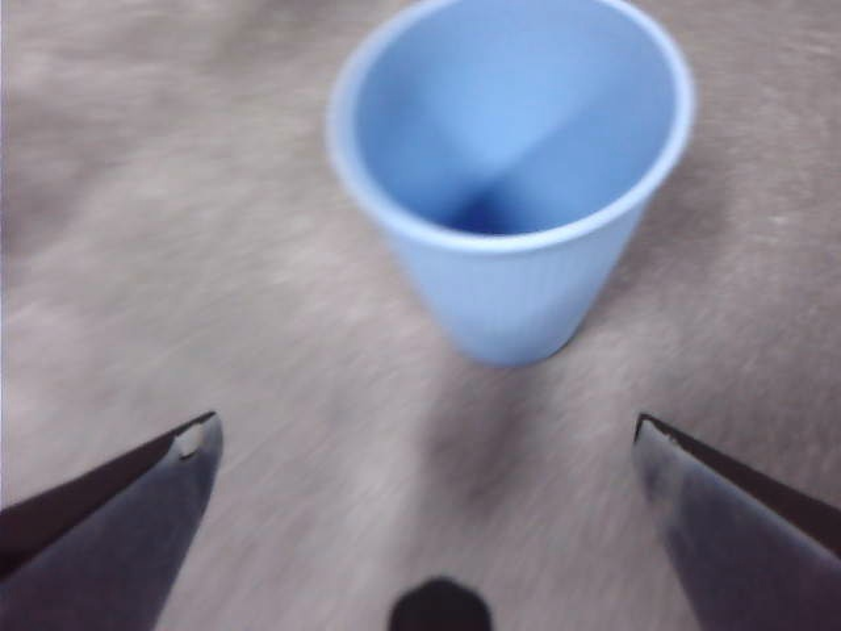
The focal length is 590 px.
required lateral move for the cup at (513, 197)	Right.
viewer distance to the cup at (513, 197)	8 in.
